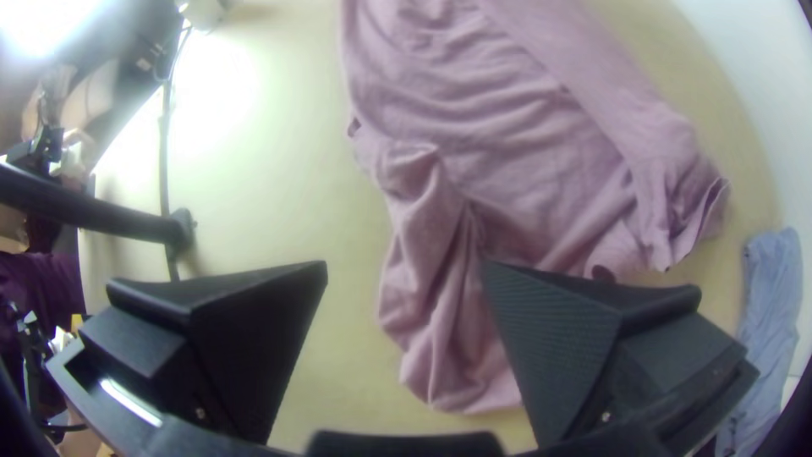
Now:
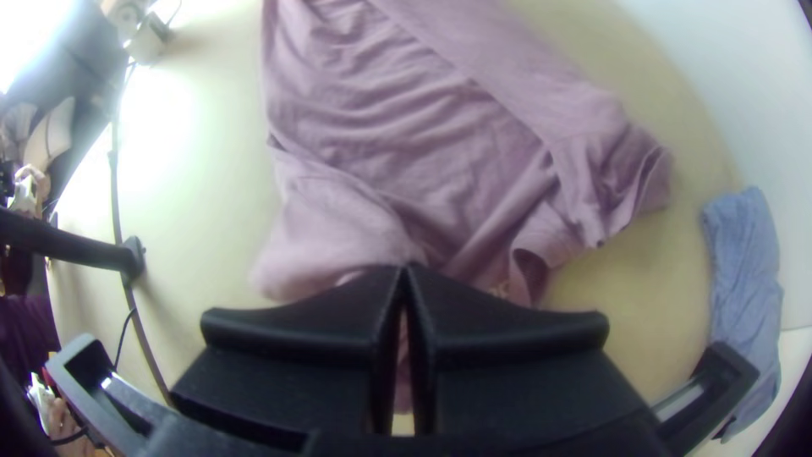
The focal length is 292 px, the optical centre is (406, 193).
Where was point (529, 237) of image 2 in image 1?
[606, 254]
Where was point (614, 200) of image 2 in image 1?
[679, 226]
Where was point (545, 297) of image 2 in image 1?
hidden
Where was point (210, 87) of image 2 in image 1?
[280, 58]
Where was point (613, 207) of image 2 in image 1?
[678, 234]
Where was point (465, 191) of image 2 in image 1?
[550, 200]
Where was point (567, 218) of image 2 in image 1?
[639, 239]
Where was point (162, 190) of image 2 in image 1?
[221, 162]
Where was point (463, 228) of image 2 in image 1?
[545, 238]
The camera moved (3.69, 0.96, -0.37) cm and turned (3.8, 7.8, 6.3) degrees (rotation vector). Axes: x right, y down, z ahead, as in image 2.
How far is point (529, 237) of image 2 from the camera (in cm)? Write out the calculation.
In image 1: (606, 254)
Lens distortion: too large to triangulate
Estimated depth ≈ 17.4 cm
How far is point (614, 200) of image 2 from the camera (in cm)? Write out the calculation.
In image 1: (679, 226)
Lens distortion: too large to triangulate
Estimated depth ≈ 17.8 cm
